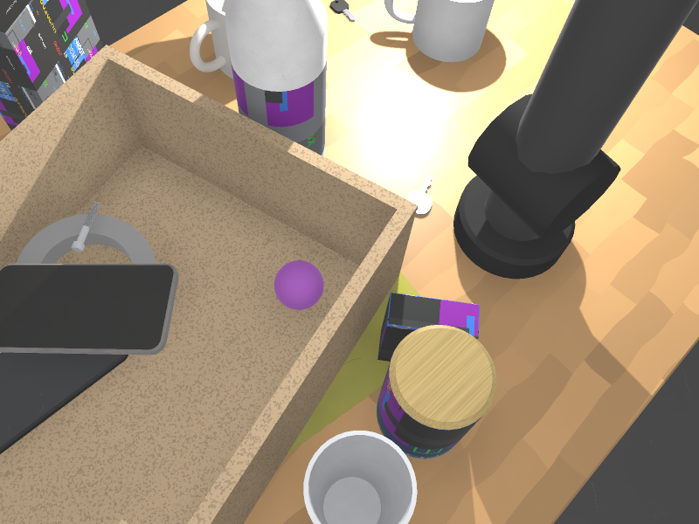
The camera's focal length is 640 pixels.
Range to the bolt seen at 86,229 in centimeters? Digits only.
53.6

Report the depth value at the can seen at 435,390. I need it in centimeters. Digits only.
42.9

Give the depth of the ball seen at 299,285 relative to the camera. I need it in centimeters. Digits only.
53.3

